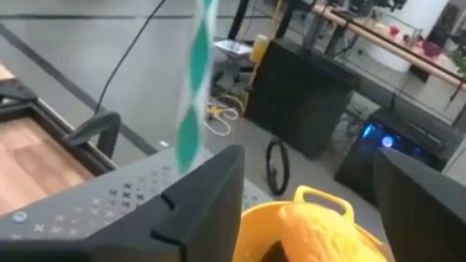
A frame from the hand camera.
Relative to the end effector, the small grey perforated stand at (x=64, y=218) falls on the left.
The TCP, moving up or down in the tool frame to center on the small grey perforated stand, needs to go 13.7 cm down.
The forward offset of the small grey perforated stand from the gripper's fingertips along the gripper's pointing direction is 15.1 cm.
